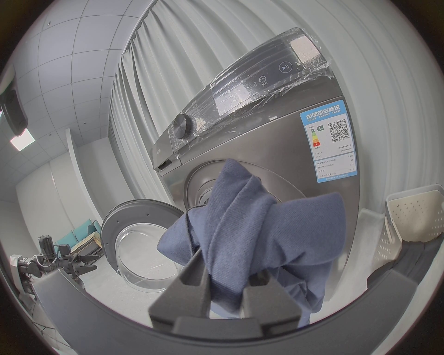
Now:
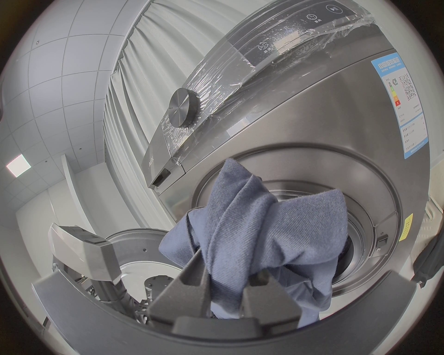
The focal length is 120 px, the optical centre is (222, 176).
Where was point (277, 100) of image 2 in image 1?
[231, 136]
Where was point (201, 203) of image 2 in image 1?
[191, 187]
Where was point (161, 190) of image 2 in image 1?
[164, 173]
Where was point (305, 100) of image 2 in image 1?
[245, 138]
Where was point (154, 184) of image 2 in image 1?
[159, 167]
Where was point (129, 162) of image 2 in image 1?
[134, 141]
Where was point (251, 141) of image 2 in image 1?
[217, 155]
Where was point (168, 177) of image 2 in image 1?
[170, 165]
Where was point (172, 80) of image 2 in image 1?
[182, 71]
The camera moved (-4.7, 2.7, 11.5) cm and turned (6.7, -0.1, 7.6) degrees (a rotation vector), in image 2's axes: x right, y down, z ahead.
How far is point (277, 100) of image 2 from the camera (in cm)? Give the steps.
Same point in image 1: (231, 136)
Lens distortion: too large to triangulate
Estimated depth ≈ 10.2 cm
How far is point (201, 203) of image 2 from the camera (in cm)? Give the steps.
Same point in image 1: (191, 187)
Lens distortion: small
Without the rotation = (191, 187) rotated by (-6.7, 0.1, -7.6) degrees = (193, 205)
Parallax in x = 193 - 201 = -8 px, too small to triangulate
Estimated depth ≈ 25.7 cm
